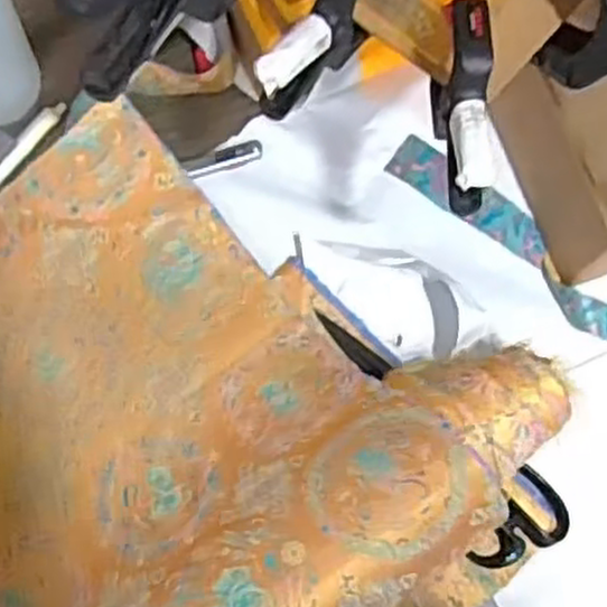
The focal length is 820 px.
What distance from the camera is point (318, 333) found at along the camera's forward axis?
25.68 inches

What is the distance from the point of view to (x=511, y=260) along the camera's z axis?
2.231 feet

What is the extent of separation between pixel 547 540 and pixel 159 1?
45.3 cm

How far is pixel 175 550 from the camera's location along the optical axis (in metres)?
0.56

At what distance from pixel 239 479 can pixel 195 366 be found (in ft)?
0.34

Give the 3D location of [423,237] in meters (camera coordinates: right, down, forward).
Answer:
(0.094, -0.047, 0.677)

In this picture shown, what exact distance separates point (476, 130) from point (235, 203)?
251 mm

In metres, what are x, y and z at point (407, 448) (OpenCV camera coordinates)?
(0.067, 0.096, 0.530)

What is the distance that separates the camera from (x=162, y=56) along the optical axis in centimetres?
70.8

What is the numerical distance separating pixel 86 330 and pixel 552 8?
0.39 meters

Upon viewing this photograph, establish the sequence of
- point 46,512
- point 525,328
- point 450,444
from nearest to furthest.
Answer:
point 450,444 < point 46,512 < point 525,328

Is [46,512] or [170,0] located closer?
[170,0]

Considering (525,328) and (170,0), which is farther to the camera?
(525,328)

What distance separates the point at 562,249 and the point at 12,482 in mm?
457

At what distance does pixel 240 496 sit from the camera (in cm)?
56.7

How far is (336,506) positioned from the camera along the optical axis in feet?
1.71

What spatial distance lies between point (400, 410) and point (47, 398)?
0.27 m

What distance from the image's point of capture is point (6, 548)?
58.4 cm

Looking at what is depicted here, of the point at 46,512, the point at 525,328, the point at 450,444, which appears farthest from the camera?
the point at 525,328

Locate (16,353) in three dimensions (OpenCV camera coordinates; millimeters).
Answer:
(-223, 41, 635)

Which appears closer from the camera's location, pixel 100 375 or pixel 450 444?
pixel 450 444

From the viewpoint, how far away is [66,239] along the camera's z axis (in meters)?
0.66

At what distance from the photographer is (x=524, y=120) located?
0.67 m
